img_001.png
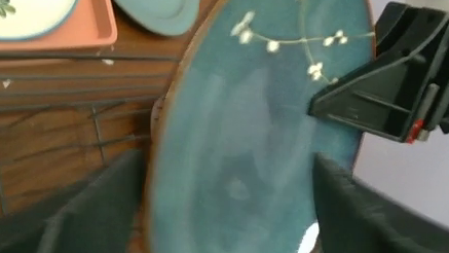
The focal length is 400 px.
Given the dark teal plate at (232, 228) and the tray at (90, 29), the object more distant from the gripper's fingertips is the tray.
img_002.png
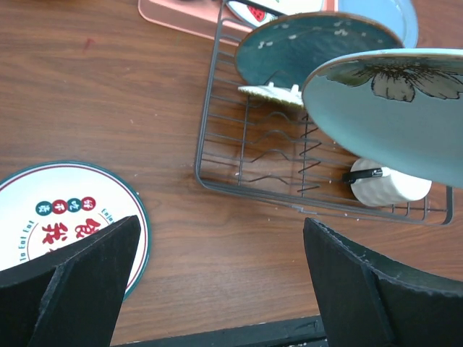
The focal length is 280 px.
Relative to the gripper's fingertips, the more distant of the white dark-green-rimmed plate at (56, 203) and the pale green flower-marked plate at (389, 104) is the white dark-green-rimmed plate.
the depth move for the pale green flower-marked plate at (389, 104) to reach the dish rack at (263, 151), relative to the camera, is farther
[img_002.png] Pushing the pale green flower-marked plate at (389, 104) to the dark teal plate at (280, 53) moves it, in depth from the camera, farther
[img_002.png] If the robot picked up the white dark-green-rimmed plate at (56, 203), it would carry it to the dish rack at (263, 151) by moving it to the right in the frame.
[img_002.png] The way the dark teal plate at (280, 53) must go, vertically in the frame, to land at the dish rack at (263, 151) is down.
